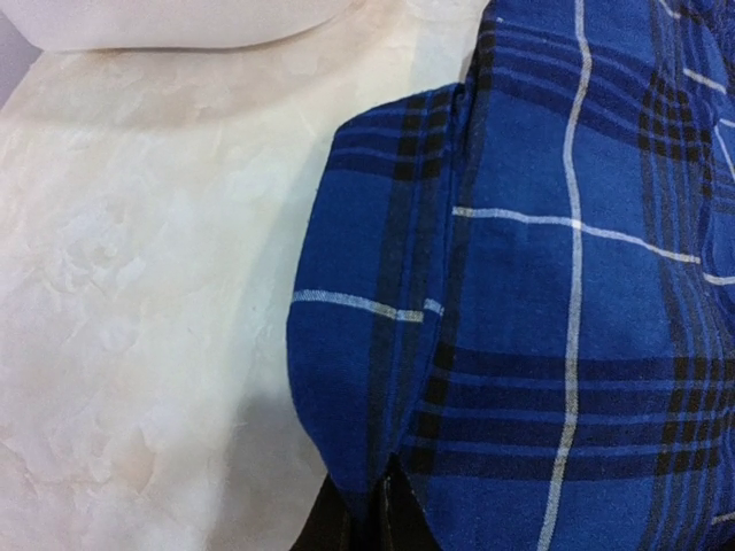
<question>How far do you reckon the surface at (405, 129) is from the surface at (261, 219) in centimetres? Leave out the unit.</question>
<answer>6</answer>
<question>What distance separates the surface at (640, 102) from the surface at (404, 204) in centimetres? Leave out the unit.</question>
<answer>12</answer>
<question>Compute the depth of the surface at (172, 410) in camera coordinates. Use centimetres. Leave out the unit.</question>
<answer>10</answer>
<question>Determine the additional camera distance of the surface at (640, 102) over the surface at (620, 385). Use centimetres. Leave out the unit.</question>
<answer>3</answer>
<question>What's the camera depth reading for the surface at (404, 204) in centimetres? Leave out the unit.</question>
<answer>11</answer>
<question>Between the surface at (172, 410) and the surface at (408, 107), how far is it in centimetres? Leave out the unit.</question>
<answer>12</answer>
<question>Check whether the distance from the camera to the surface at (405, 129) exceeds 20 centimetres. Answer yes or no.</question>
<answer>no</answer>
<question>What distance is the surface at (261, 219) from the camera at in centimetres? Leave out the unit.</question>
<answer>13</answer>
